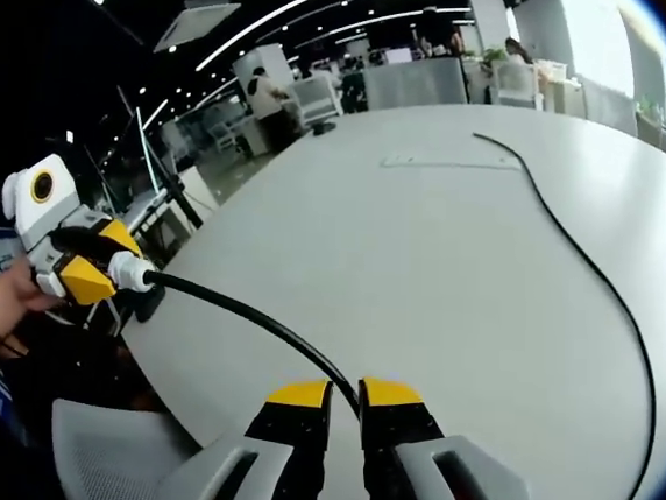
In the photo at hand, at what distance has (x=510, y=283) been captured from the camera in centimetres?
21.4

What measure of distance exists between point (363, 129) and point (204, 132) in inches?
195.87

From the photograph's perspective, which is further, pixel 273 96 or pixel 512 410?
pixel 273 96

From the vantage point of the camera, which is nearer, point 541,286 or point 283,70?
point 541,286

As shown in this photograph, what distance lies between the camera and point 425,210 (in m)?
0.350

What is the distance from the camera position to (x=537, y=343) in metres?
0.158

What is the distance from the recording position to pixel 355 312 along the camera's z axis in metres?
0.261

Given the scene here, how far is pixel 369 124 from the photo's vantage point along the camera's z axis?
0.811 meters

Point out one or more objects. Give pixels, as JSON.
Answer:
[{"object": "cable", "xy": [249, 316]}, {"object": "white stub", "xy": [130, 274]}]

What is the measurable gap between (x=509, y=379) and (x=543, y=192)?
317 millimetres

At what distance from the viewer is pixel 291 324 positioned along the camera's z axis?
277 mm

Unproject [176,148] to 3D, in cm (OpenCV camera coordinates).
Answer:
(-321.8, -212.0, 402.2)

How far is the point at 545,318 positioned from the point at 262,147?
13.608 ft

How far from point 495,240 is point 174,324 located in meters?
0.508

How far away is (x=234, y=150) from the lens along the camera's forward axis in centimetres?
413.5

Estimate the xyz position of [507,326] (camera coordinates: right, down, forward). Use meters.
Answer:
(0.166, 0.072, 0.184)

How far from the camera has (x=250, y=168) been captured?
3469mm

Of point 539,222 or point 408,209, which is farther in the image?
point 408,209
